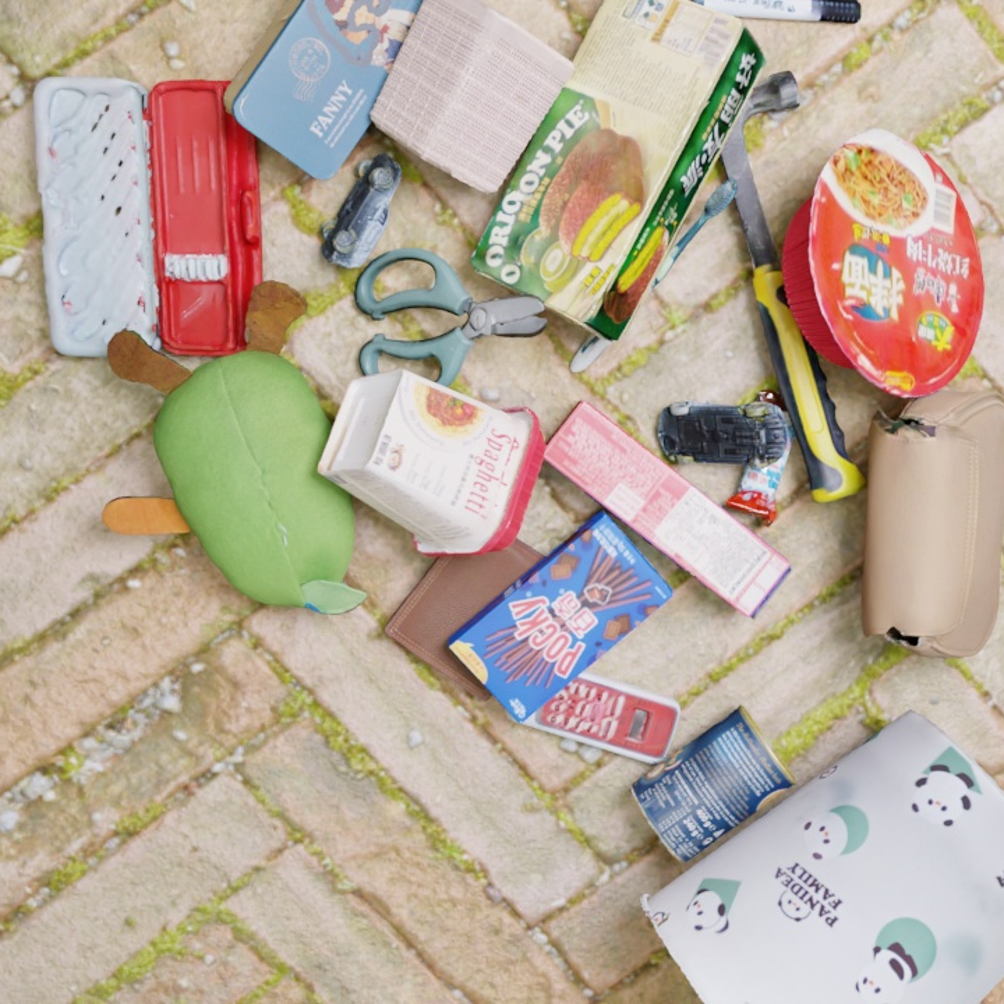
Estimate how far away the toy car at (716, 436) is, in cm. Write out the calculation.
Edge pixels: (656, 435), (792, 431)
Physical size ≈ 10.4 cm
Apparent size = √((792 − 656)² + (435 − 431)²) = 136 px
Focal length ≈ 1280 px
Distance = focal length × physical size ÷ apparent size = 1280 × 10.4 ÷ 136 = 97.9 cm
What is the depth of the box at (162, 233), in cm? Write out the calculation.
Edge pixels: (176, 80), (176, 355)
Physical size ≈ 20.3 cm
Apparent size = 355 − 80 = 275 px
Distance = focal length × physical size ÷ apparent size = 1280 × 20.3 ÷ 275 = 94.5 cm
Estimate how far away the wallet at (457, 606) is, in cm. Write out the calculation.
Edge pixels: (522, 541), (466, 692)
Physical size ≈ 12.6 cm
Apparent size = √((522 − 466)² + (692 − 541)²) = 161 px
Distance = focal length × physical size ÷ apparent size = 1280 × 12.6 ÷ 161 = 100.2 cm
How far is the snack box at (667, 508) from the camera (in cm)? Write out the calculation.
Edge pixels: (559, 426), (773, 594)
Physical size ≈ 21.0 cm
Apparent size = √((773 − 559)² + (594 − 426)²) = 272 px
Distance = focal length × physical size ÷ apparent size = 1280 × 21.0 ÷ 272 = 98.8 cm
